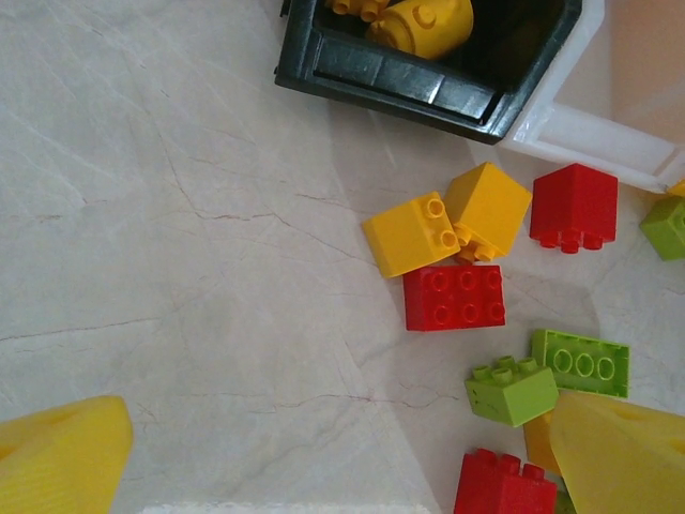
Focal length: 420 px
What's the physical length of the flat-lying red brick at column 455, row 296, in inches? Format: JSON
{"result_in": 2.0}
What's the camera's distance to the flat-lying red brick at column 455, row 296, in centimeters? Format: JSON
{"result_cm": 20.9}
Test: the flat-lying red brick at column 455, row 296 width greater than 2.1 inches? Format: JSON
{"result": false}
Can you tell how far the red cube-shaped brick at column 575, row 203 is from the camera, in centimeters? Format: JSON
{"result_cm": 22.7}
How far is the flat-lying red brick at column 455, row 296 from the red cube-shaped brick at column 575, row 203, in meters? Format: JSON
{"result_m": 0.088}
